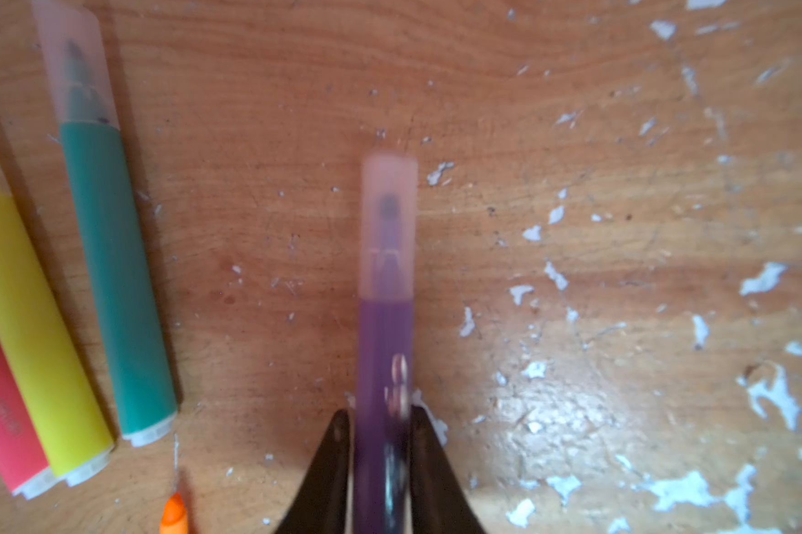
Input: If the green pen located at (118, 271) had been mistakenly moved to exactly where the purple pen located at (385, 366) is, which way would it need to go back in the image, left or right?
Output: left
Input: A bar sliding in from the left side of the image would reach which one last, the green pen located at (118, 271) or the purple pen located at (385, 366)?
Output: the purple pen
